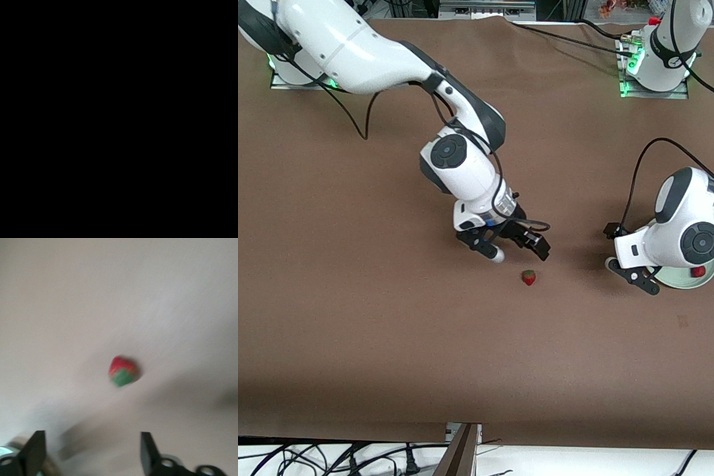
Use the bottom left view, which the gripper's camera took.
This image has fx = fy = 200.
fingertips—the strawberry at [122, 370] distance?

11.3 centimeters

